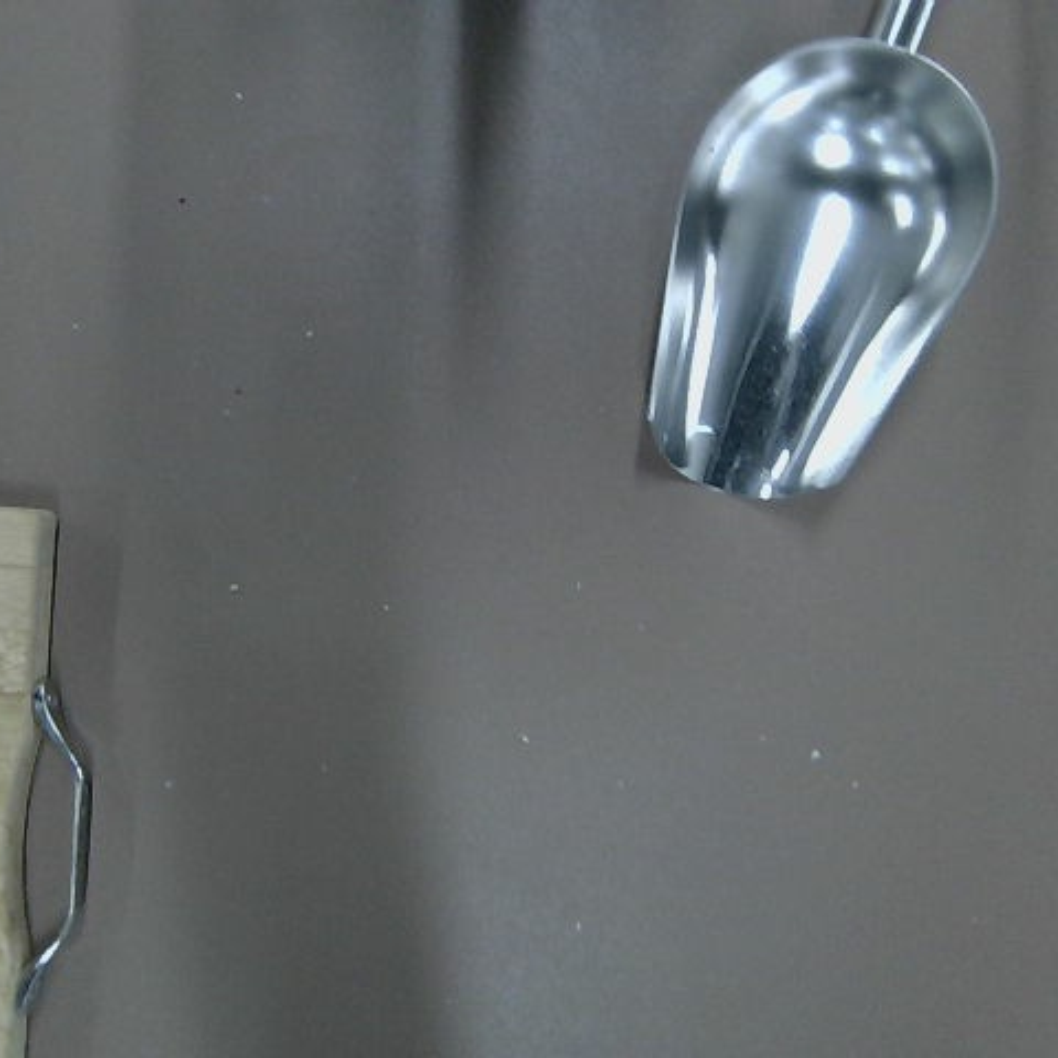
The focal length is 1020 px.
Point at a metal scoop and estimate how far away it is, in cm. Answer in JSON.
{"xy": [838, 208], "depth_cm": 34.0}
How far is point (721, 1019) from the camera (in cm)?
36.5
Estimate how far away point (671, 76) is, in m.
0.37
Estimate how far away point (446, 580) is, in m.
0.37
